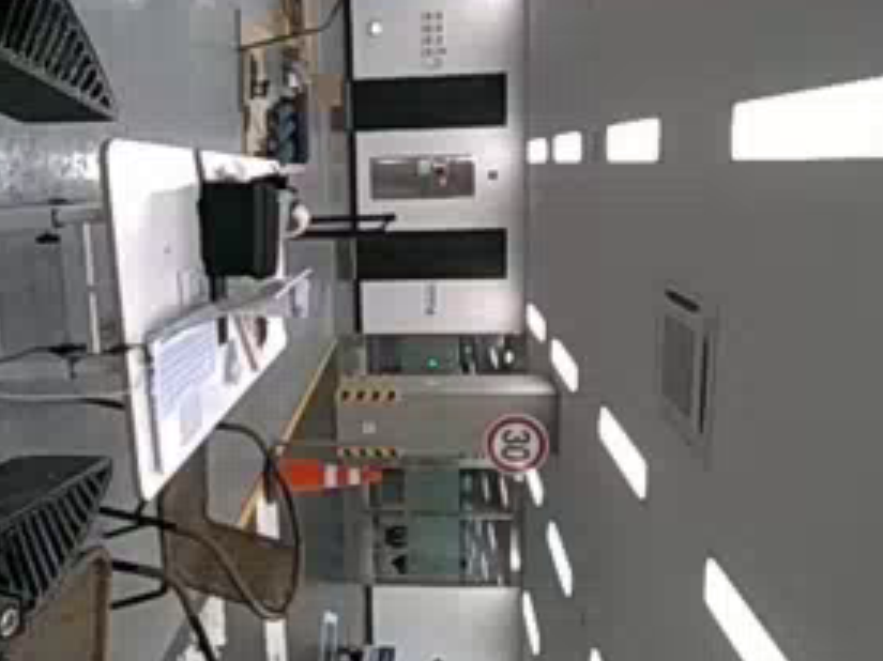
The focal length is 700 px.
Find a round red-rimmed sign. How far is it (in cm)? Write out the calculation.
Position in the image: (515, 437)
Opposite edges: (486, 444), (547, 444)
Span in pixels = 547 - 486 = 61 px
True span ≈ 43.7 cm
Distance from the camera = focal length · true span / span in pixels = 700 · 43.7 / 61 = 501.5 cm
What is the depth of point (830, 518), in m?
2.73
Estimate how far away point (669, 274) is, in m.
4.48
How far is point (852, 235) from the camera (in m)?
2.53
